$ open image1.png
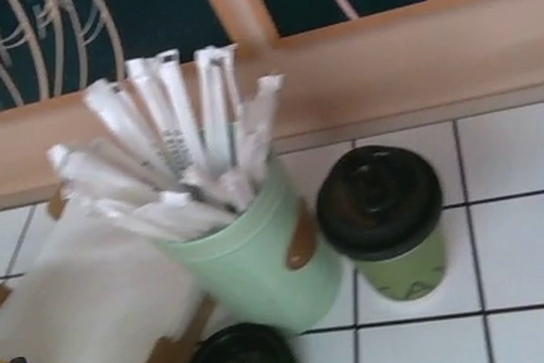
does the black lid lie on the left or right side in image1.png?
right
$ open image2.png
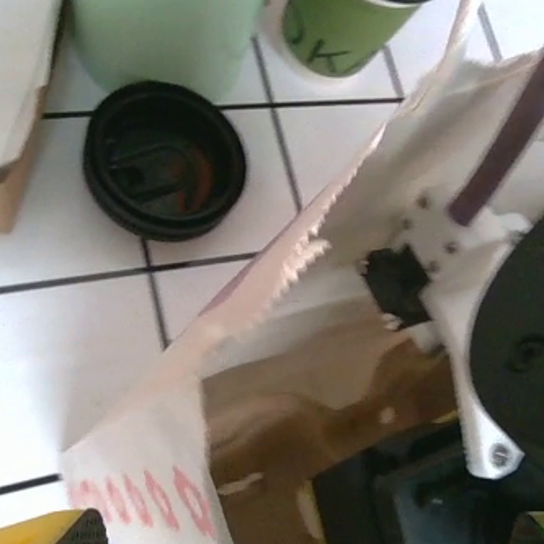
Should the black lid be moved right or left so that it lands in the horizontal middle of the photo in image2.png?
right
